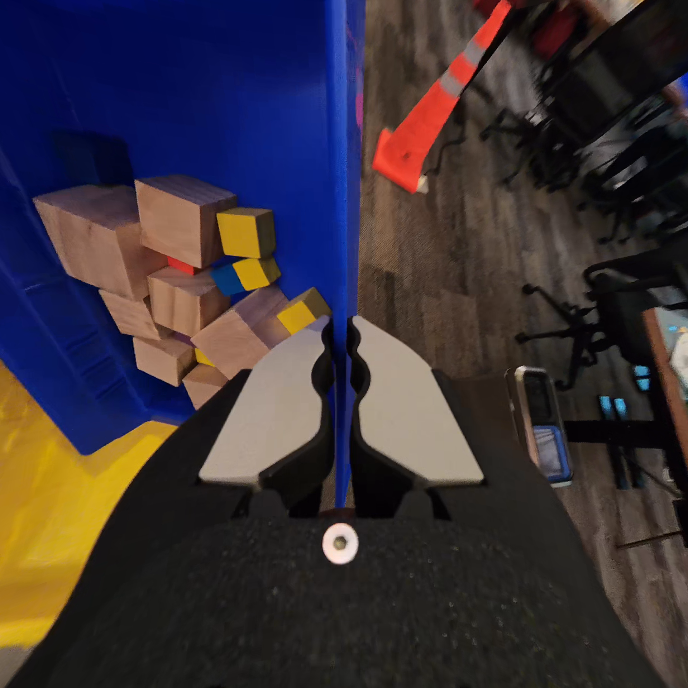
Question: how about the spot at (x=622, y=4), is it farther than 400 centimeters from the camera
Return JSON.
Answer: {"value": false}

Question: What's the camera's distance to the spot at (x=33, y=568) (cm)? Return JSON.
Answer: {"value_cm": 24.8}

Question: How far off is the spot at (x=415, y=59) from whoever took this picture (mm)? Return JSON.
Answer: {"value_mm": 2075}

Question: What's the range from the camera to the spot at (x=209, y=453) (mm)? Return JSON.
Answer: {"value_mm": 68}

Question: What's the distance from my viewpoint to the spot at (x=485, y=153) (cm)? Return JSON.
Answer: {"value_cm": 215.0}

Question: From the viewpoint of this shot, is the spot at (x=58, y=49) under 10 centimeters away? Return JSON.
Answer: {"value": false}

